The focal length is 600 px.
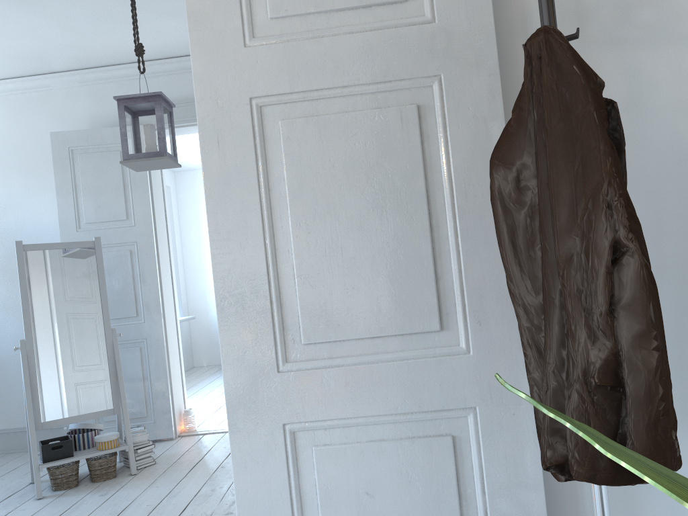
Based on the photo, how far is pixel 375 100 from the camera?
1.30 metres

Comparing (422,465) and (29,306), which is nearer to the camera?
(422,465)

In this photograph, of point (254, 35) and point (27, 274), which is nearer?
point (254, 35)

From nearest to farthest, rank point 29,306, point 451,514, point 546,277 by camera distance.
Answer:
point 546,277 → point 451,514 → point 29,306

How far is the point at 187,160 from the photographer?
7874mm

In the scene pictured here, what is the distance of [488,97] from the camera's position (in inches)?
50.2

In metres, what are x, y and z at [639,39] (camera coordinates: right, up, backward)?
(0.67, 0.52, -1.34)

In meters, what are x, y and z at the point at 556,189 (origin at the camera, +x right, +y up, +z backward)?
(0.32, 0.12, -0.91)

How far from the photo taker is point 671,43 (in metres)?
1.34

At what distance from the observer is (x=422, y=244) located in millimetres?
1283

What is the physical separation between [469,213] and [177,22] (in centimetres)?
324

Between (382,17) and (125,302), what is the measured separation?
3602 mm

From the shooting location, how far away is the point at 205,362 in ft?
27.9

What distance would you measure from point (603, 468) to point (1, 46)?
14.4ft

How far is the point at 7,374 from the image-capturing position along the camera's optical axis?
15.0ft

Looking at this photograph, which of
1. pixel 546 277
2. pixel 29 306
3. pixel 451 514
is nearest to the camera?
pixel 546 277

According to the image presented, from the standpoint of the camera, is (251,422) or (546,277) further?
(251,422)

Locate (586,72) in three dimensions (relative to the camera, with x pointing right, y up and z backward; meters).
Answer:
(0.38, 0.31, -0.94)

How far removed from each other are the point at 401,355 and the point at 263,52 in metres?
0.73

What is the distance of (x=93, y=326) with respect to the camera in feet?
12.3

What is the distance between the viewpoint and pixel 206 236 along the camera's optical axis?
8522 mm

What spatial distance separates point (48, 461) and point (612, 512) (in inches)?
126

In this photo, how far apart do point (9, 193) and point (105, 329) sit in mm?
1631
